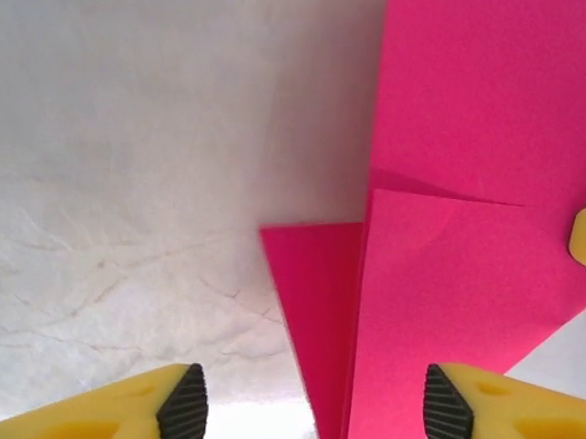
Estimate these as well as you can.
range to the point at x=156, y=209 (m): 0.177
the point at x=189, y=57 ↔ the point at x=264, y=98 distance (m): 0.031
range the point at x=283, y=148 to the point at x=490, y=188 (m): 0.084
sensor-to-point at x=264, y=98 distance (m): 0.188
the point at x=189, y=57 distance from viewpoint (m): 0.176
